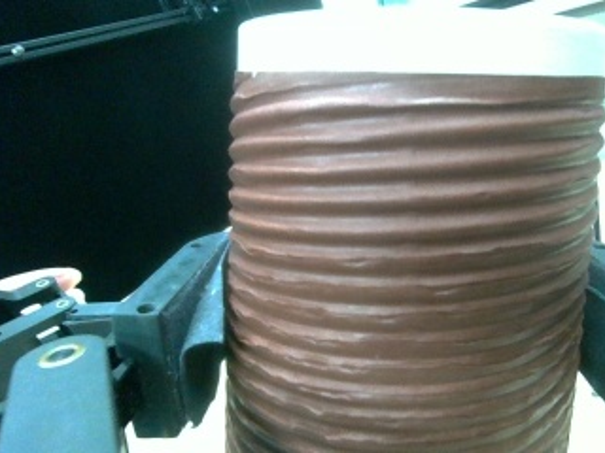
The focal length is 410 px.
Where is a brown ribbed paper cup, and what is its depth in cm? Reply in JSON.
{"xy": [414, 263], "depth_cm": 5.7}
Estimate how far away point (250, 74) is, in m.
0.063
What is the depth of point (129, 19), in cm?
120.8
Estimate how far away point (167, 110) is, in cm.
131.4
